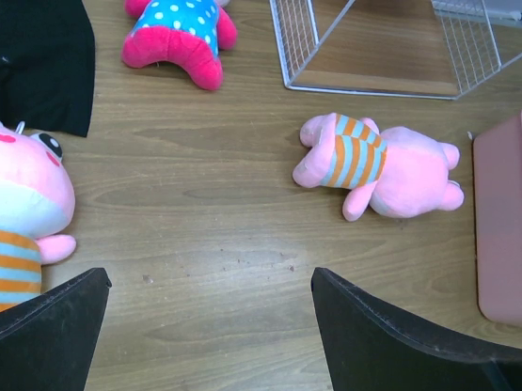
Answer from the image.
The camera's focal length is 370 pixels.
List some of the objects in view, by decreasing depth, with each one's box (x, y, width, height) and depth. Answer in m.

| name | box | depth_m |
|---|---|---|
| white wire basket | [270, 0, 252, 100] | 0.582 |
| pink plastic bin | [473, 112, 49, 214] | 0.523 |
| pink plush toy | [293, 113, 171, 108] | 0.419 |
| blue polka dot plush | [121, 0, 116, 90] | 0.386 |

